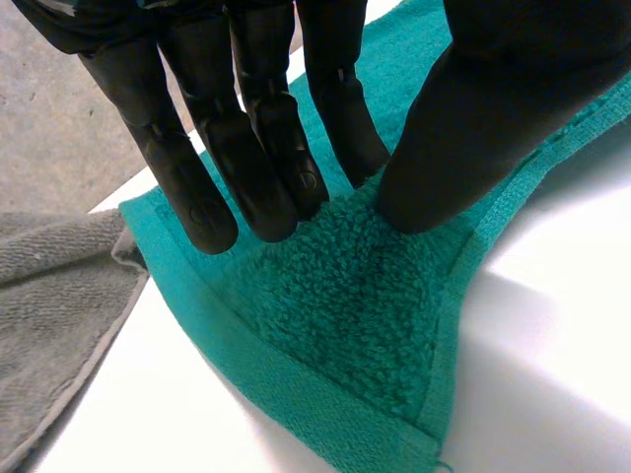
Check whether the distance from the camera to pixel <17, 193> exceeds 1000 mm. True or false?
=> False.
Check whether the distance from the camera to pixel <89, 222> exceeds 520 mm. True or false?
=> False.
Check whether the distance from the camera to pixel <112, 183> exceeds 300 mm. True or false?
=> True.
